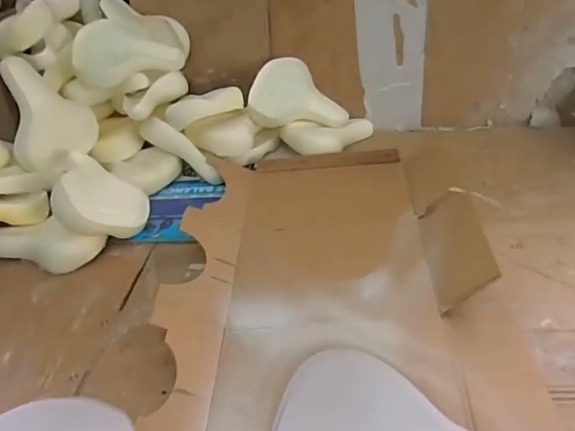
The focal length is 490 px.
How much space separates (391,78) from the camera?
1.254 m

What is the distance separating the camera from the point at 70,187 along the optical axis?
0.952 meters

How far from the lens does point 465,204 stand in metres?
0.891

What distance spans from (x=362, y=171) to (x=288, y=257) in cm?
30.8

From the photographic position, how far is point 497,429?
62.1cm

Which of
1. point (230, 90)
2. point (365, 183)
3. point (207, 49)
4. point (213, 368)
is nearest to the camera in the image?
point (213, 368)

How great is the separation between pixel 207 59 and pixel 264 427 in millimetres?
973

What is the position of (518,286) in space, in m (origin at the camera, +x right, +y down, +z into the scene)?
(0.385, 0.119, 0.791)

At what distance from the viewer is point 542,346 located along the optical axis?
71.4 centimetres

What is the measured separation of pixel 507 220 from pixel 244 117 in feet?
2.186

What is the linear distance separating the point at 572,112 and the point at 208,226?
3.105 feet

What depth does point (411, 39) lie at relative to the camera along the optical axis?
47.32 inches

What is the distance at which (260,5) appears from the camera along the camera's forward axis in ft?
4.180

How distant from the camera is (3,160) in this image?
108.9 centimetres

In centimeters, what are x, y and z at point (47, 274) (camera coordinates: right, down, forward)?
(-47.7, 11.9, 100.0)

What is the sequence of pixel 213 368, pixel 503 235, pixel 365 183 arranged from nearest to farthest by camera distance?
pixel 213 368 → pixel 503 235 → pixel 365 183

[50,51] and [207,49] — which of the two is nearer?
[50,51]

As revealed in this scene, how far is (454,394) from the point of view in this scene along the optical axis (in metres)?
0.672

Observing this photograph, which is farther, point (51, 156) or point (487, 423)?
point (51, 156)

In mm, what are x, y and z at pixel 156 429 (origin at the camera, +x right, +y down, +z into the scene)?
(-179, 294, 679)

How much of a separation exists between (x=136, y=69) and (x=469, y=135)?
2.726 feet

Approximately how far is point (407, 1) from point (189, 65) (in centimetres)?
58.2
